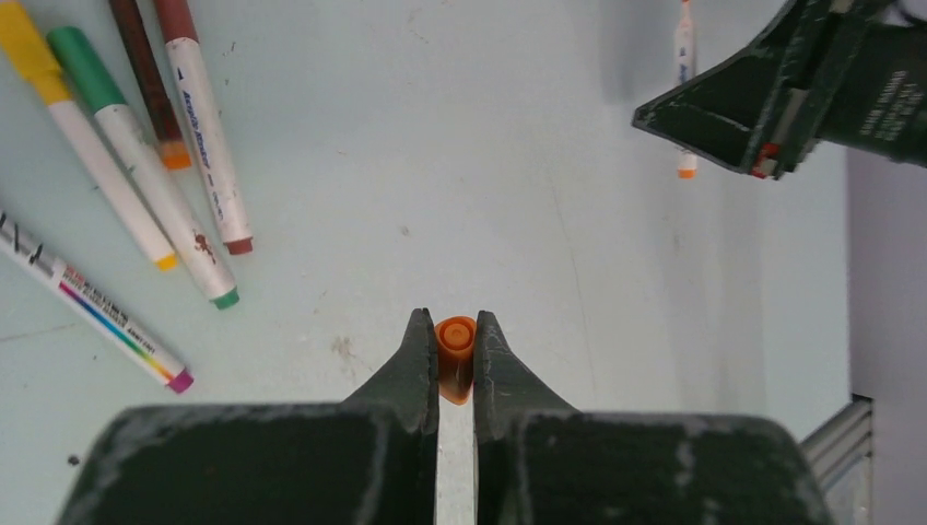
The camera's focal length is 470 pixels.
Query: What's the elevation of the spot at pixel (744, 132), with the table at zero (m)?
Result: 0.092
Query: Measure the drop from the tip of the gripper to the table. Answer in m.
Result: 0.114
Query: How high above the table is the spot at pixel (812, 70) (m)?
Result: 0.128
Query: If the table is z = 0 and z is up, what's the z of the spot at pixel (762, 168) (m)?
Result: 0.104
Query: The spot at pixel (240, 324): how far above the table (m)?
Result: 0.000
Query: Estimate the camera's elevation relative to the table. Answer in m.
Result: 0.242
